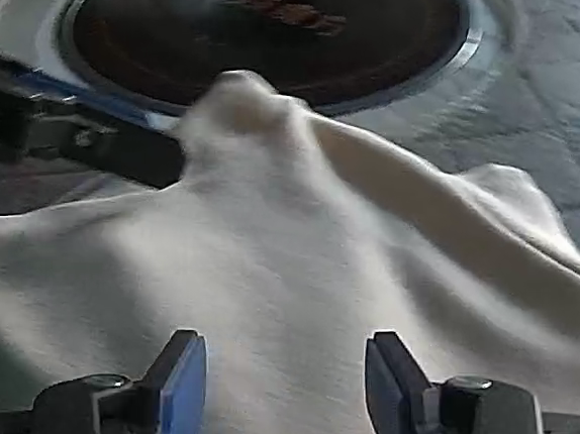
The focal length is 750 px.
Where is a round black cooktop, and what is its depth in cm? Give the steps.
Pixel: (335, 21)
Endpoints: (66, 22), (468, 20)
Span in the image = sqrt((468 - 66)^2 + (22 - 20)^2) = 402 px
Physical span: about 23.3 cm
Depth = focal length * physical span / span in the image = 750 * 23.3 / 402 = 43.5 cm
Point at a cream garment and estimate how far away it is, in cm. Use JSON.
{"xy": [302, 235], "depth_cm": 24.0}
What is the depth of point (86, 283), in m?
0.22
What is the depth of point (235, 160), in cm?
26.8
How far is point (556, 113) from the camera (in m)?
0.33
